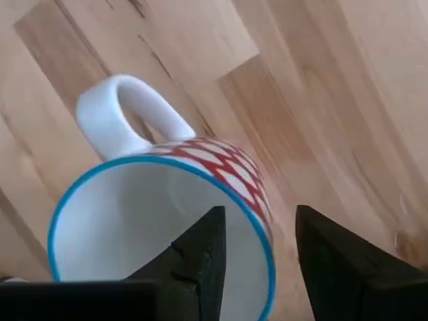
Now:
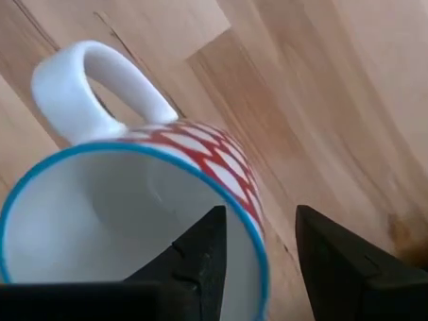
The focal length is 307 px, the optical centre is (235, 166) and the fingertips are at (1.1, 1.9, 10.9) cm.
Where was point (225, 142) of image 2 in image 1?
[237, 154]
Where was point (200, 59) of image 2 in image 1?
[229, 80]
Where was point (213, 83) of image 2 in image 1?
[239, 101]
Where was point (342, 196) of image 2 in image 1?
[353, 211]
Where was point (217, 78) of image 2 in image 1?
[243, 97]
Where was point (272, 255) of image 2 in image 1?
[284, 263]
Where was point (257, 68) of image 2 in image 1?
[280, 90]
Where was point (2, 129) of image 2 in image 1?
[49, 135]
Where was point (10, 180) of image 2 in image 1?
[51, 179]
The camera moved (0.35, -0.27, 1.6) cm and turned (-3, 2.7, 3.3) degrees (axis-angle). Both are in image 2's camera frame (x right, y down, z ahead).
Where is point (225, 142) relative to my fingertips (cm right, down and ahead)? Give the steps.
In image 1: (237, 154)
Lens distortion: small
With the camera's turn undone = (237, 154) rotated by (3, -2.7, -3.3) degrees = (221, 138)
Parallax in x = 221 − 225 = -4 px, too small to triangulate
Estimated depth ≈ 14.8 cm
Right of the camera = (x − centre x) × depth / focal length = (225 − 235) × 14.8 / 307 = -0.5 cm
Down from the camera = (y − centre y) × depth / focal length = (142 − 166) × 14.8 / 307 = -1.2 cm
Offset = (right, down, depth) − fingertips = (-0.5, -1.2, 14.8) − (1.1, 1.9, 10.9) = (-1.6, -3.1, 3.9) cm
Between the fingers? no
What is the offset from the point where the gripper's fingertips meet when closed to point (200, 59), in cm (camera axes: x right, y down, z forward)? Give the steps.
In image 1: (229, 80)
Lens distortion: small
With the camera's turn undone = (229, 80) rotated by (3, -2.7, -3.3) degrees = (209, 63)
Parallax in x = 209 − 200 = 9 px, too small to triangulate
Estimated depth ≈ 17.3 cm
Right of the camera = (x − centre x) × depth / focal length = (200 − 235) × 17.3 / 307 = -2.0 cm
Down from the camera = (y − centre y) × depth / focal length = (59 − 166) × 17.3 / 307 = -6.0 cm
Offset = (right, down, depth) − fingertips = (-2.0, -6.0, 17.3) − (1.1, 1.9, 10.9) = (-3.1, -7.9, 6.4) cm
Between the fingers? no
